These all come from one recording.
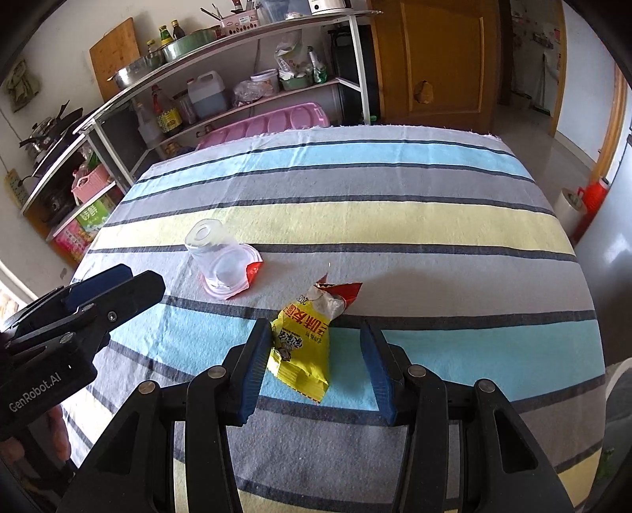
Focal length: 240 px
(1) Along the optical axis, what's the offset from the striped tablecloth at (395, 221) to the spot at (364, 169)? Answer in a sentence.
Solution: Measured from the camera, the spot at (364, 169) sits behind the striped tablecloth at (395, 221) by 4.4 centimeters.
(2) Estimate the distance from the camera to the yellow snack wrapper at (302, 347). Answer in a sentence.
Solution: Looking through the camera, the yellow snack wrapper at (302, 347) is about 10.9 centimeters away.
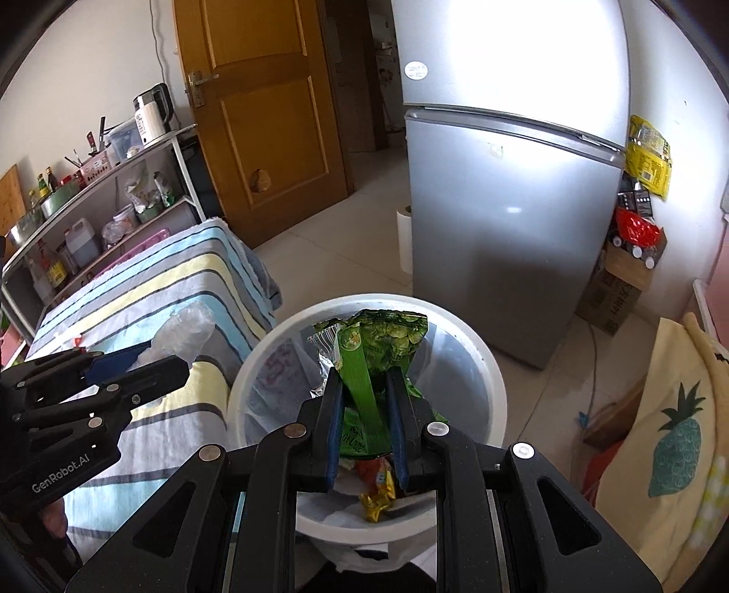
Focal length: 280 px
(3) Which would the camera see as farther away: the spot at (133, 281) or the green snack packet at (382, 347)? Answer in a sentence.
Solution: From the camera's viewpoint, the farther of the spot at (133, 281) and the green snack packet at (382, 347) is the spot at (133, 281).
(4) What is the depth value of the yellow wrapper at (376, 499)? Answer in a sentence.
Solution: The yellow wrapper at (376, 499) has a depth from the camera of 25.8 centimeters.
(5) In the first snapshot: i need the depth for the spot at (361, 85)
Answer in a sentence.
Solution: The range from the camera to the spot at (361, 85) is 71.5 centimeters.
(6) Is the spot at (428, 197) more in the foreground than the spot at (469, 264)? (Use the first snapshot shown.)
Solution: no
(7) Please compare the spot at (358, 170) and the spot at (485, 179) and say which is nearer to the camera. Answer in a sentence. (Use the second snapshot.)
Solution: Measured from the camera, the closer of the spot at (358, 170) and the spot at (485, 179) is the spot at (485, 179).
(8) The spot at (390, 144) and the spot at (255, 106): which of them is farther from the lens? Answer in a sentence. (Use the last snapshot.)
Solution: Given the spot at (390, 144) and the spot at (255, 106), the farther one from the lens is the spot at (390, 144).
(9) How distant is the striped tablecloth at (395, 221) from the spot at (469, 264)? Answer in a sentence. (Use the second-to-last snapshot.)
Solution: The real-world distance between the spot at (469, 264) and the striped tablecloth at (395, 221) is approximately 6.1 centimeters.
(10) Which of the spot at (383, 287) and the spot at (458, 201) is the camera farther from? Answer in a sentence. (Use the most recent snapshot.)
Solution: As for the spot at (383, 287) and the spot at (458, 201), the farther away is the spot at (383, 287).
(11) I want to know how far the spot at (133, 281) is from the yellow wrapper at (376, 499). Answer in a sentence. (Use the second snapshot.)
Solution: A straight line from the spot at (133, 281) to the yellow wrapper at (376, 499) would be 48.5 centimeters long.
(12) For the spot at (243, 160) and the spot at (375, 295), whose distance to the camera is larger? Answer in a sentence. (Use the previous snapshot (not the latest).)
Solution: Of the spot at (243, 160) and the spot at (375, 295), the one farther from the camera is the spot at (243, 160).
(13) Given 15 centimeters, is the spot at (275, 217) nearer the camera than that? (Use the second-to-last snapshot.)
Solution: no
